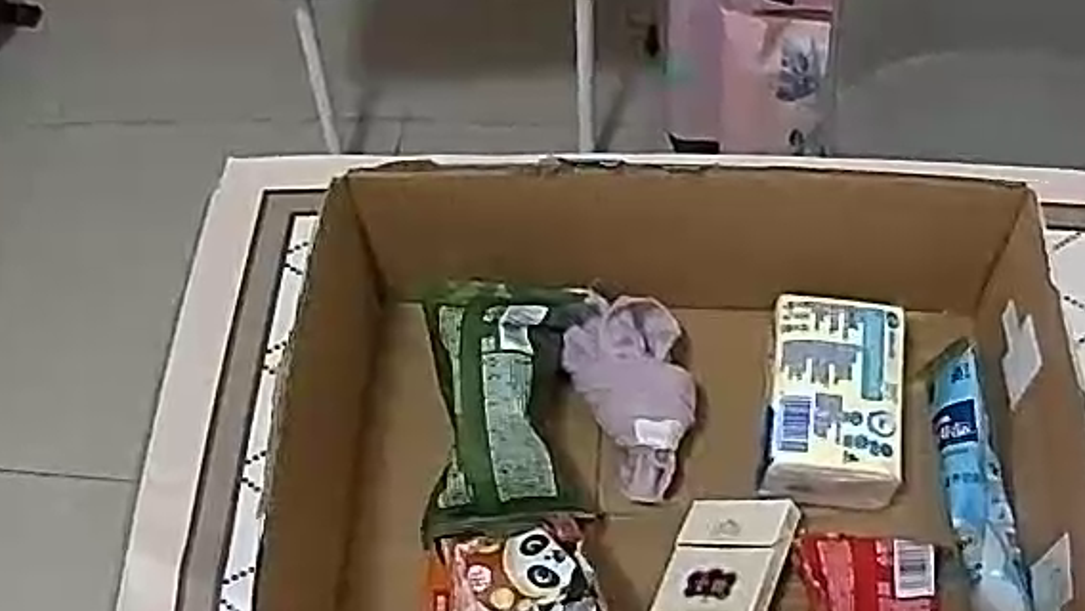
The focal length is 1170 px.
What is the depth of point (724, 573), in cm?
51.8
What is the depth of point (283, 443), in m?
0.467
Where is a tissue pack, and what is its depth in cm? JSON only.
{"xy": [833, 403], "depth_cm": 53.6}
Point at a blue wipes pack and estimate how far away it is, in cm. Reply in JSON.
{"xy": [982, 508], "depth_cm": 53.4}
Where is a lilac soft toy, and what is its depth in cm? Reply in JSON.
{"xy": [638, 384], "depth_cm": 55.3}
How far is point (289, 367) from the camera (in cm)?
47.6
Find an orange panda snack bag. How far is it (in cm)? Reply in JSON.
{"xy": [509, 594], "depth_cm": 48.9}
